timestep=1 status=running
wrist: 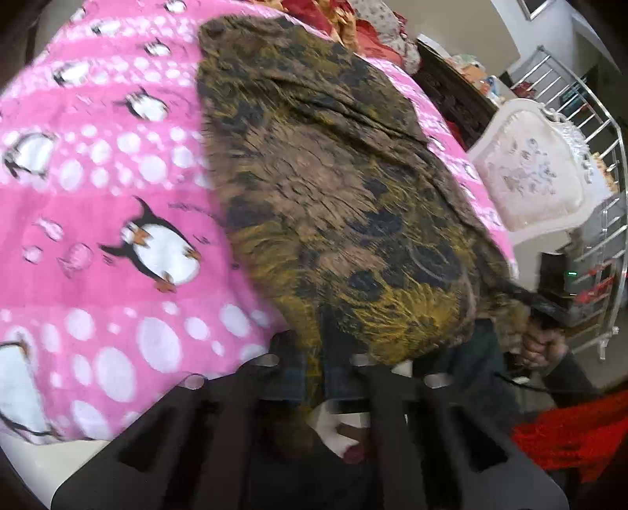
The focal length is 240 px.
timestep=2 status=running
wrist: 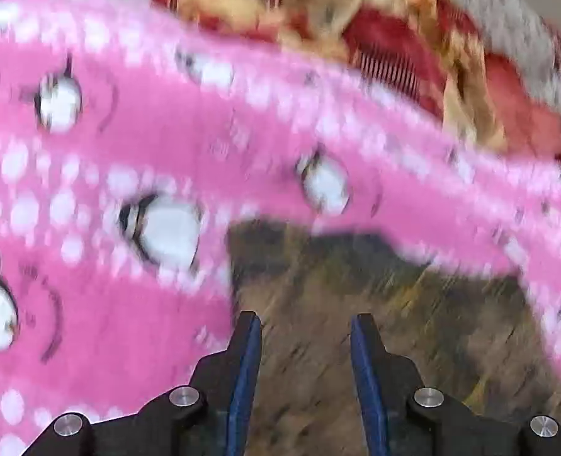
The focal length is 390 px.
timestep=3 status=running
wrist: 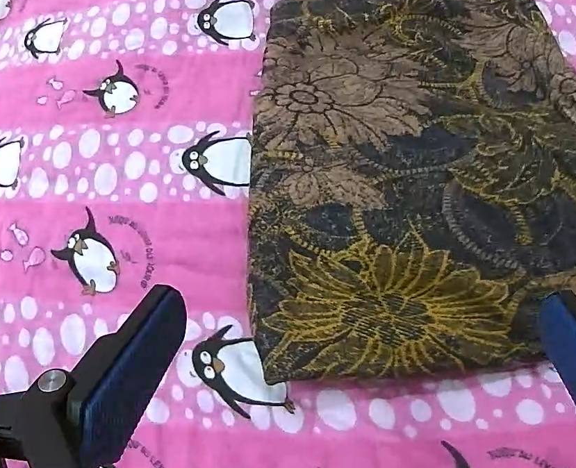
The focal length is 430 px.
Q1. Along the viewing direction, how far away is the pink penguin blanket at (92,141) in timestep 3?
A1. 295 millimeters

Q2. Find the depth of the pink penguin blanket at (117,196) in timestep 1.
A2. 105 millimeters

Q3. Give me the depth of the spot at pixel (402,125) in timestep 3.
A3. 234 millimeters

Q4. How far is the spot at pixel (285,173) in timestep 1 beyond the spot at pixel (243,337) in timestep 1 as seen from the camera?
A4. 67 millimeters

